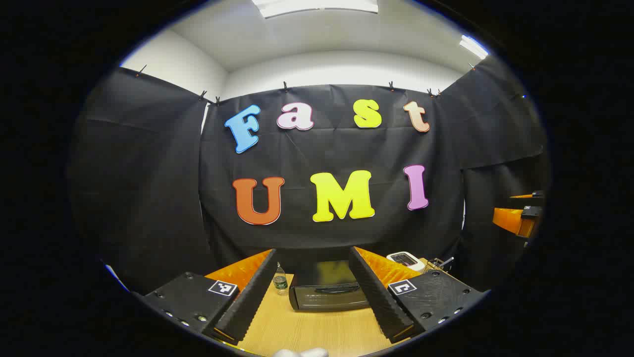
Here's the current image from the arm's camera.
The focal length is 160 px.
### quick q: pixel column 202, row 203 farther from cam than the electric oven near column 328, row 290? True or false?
True.

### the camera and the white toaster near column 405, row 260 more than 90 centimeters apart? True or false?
False.

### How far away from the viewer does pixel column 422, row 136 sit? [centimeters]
82.8 centimeters.

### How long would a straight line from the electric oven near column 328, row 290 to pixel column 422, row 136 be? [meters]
1.077 meters.

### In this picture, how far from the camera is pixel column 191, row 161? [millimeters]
722 millimeters.

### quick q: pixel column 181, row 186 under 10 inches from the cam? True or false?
False.

